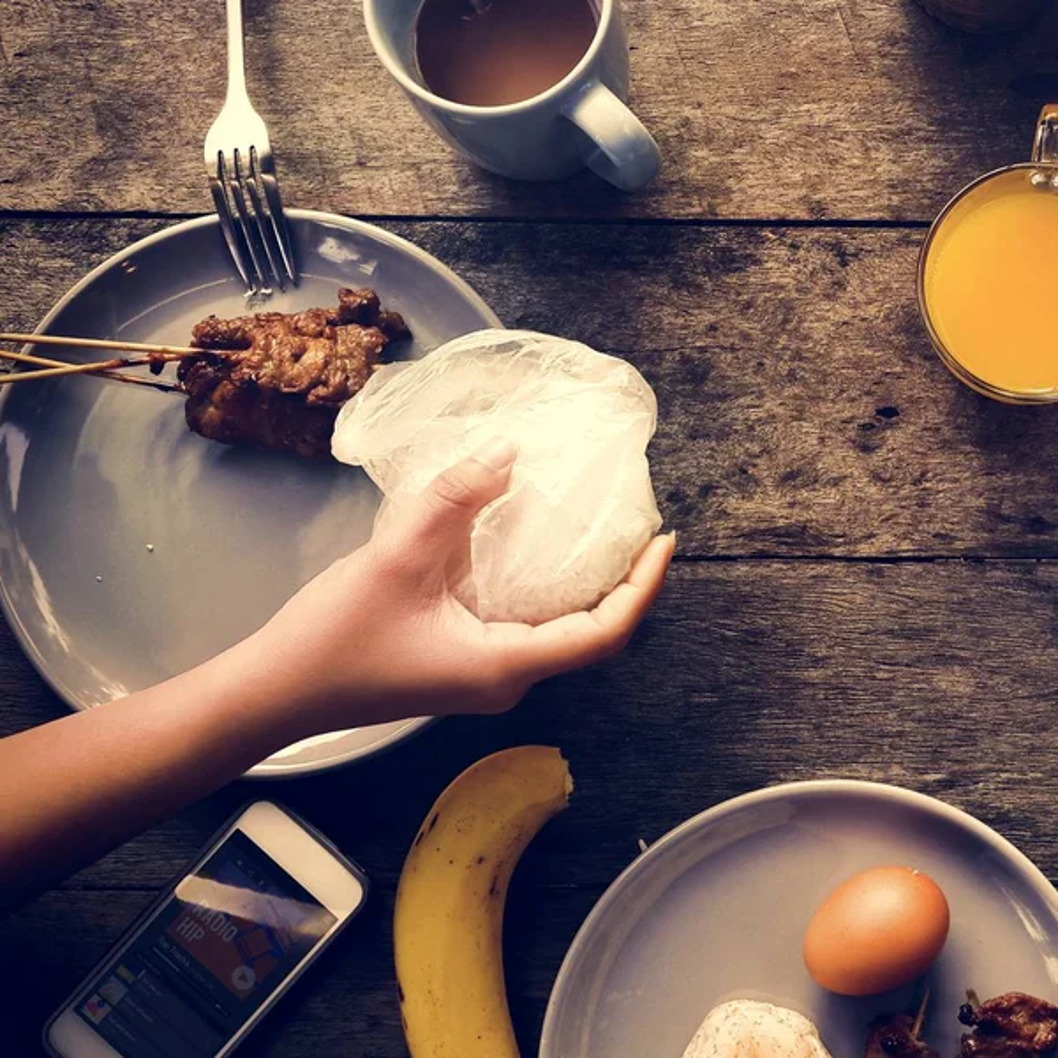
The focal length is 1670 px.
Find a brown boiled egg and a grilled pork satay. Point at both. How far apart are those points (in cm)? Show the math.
Brown boiled egg: at (877, 931), depth ≈ 63.1 cm
Grilled pork satay: at (284, 372), depth ≈ 65.4 cm
Difference in the image plane ≈ 31.2 cm
Depth difference = 65.4 - 63.1 = 2.3 cm
Straight-line distance = √(difference in the image plane² + depth difference²) = √(31.2² + 2.3²) = 31.3 cm
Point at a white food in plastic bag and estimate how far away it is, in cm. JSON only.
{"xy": [551, 475], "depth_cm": 62.5}
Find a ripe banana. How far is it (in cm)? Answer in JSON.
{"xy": [468, 901], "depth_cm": 66.5}
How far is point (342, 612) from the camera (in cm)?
59.6
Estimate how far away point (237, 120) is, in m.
0.68
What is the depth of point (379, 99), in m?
0.71
